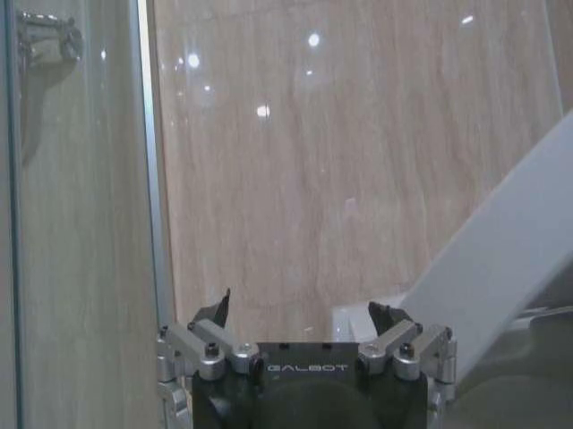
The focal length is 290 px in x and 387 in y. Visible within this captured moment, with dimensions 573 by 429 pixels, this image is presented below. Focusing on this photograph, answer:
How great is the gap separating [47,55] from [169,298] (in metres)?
0.583

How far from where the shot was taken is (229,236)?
0.747m

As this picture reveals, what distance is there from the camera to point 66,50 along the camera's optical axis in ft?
2.503

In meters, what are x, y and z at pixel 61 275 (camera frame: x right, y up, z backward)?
(-0.557, -0.103, -0.712)

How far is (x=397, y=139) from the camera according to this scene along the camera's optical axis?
0.760m

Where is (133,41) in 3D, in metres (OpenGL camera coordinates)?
(-0.405, 0.353, -0.760)

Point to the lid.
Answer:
(510, 259)

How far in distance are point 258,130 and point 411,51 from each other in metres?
0.455

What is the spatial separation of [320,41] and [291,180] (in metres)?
0.316

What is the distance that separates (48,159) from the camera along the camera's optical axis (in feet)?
2.410

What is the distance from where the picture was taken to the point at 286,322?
713 millimetres

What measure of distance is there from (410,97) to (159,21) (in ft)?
2.384

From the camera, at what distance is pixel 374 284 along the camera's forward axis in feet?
2.356

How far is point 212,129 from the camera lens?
78.6 centimetres

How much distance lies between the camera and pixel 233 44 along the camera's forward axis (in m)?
0.819
